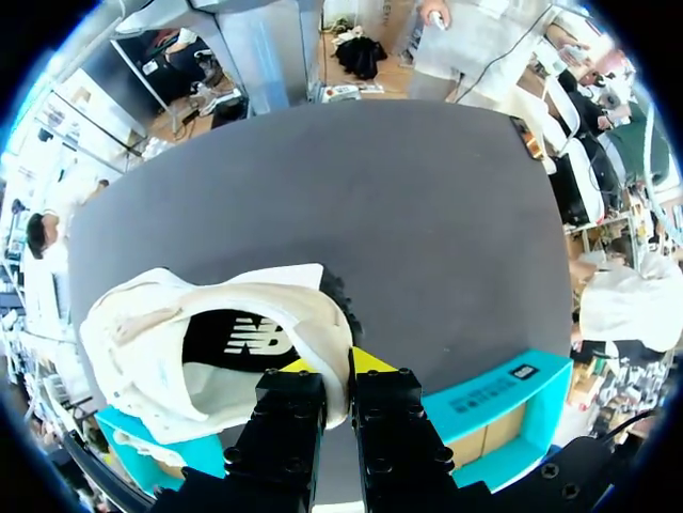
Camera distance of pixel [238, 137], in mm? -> It's 400 mm away.
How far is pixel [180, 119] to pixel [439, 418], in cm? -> approx 222.5 cm
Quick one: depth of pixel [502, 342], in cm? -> Maybe 37.4 cm.
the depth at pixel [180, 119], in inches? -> I'd estimate 47.6 in.
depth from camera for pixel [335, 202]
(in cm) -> I'd estimate 39.1 cm.
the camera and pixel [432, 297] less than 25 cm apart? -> no
